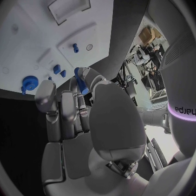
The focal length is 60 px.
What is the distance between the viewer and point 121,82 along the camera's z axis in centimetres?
81.9

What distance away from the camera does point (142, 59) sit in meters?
1.817

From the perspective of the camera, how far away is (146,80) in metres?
2.353

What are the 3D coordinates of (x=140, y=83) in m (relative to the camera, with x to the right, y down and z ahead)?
(2.163, -0.556, 2.726)

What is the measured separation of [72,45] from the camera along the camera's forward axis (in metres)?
0.135

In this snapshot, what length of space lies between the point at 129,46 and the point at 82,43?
0.876ft

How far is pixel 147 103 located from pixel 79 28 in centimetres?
368.7

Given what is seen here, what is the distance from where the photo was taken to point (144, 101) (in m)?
2.719

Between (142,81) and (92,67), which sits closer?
(92,67)

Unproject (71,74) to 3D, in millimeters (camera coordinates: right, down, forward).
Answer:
(-120, -83, 258)

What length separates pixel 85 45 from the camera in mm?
158

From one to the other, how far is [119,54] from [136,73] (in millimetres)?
3169

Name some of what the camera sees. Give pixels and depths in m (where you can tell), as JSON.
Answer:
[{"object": "board", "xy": [26, 35]}, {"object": "short blue peg", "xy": [75, 48], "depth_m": 0.133}]

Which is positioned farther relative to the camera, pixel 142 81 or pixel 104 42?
pixel 142 81

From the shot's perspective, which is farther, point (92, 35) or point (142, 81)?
point (142, 81)

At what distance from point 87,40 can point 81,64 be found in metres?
0.094

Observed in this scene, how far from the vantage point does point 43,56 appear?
11.0 centimetres

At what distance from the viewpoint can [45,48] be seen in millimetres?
97
